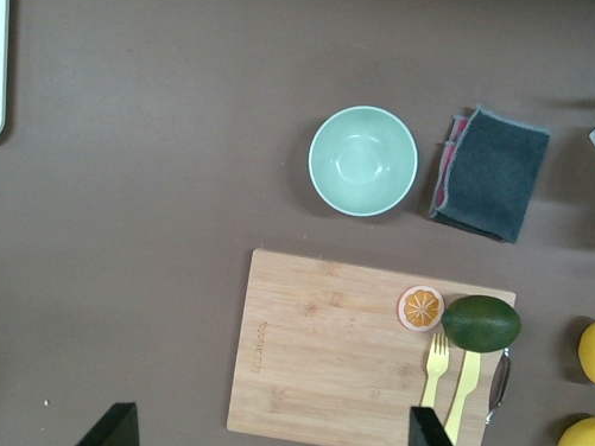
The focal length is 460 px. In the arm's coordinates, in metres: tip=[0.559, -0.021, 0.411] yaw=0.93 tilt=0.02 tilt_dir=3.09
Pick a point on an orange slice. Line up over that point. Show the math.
Orange slice: pixel (419, 306)
Where the gripper would land: (299, 265)
Offset right in the image ~ 0.147 m
Offset up in the image ~ -0.053 m
Image right, in the arm's axes = (cos(yaw), sin(yaw)) = (cos(0.93), sin(0.93)) = (0.598, 0.802)
Image up, in the arm's axes = (-sin(yaw), cos(yaw)) = (-0.802, 0.598)
Move = offset right * image right + offset up * image up = 0.147 * (0.598, 0.802) + (-0.053) * (-0.802, 0.598) = (0.130, 0.086) m
Goal = tip + move = (0.559, -0.021) + (0.130, 0.086) = (0.689, 0.065) m
Distance to move = sqrt(0.130**2 + 0.086**2) = 0.156 m
Lined up before the move (within 0.02 m)? 0.156 >= 0.02, so no
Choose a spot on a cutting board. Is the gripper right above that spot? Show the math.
Cutting board: pixel (330, 373)
Where the gripper would land: (299, 265)
Offset right in the image ~ 0.037 m
Offset up in the image ~ -0.138 m
Image right, in the arm's axes = (cos(yaw), sin(yaw)) = (cos(0.93), sin(0.93)) = (0.598, 0.802)
Image up, in the arm's axes = (-sin(yaw), cos(yaw)) = (-0.802, 0.598)
Move = offset right * image right + offset up * image up = 0.037 * (0.598, 0.802) + (-0.138) * (-0.802, 0.598) = (0.133, -0.053) m
Goal = tip + move = (0.559, -0.021) + (0.133, -0.053) = (0.692, -0.074) m
Distance to move = sqrt(0.133**2 + (-0.053)**2) = 0.143 m
Lined up (within 0.02 m)? 0.143 >= 0.02, so no
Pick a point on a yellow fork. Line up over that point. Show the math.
Yellow fork: pixel (438, 360)
Where the gripper would land: (299, 265)
Offset right in the image ~ 0.170 m
Offset up in the image ~ -0.120 m
Image right, in the arm's axes = (cos(yaw), sin(yaw)) = (cos(0.93), sin(0.93)) = (0.598, 0.802)
Image up, in the arm's axes = (-sin(yaw), cos(yaw)) = (-0.802, 0.598)
Move = offset right * image right + offset up * image up = 0.170 * (0.598, 0.802) + (-0.120) * (-0.802, 0.598) = (0.198, 0.065) m
Goal = tip + move = (0.559, -0.021) + (0.198, 0.065) = (0.757, 0.044) m
Distance to move = sqrt(0.198**2 + 0.065**2) = 0.208 m
Lined up before the move (within 0.02 m)? 0.208 >= 0.02, so no
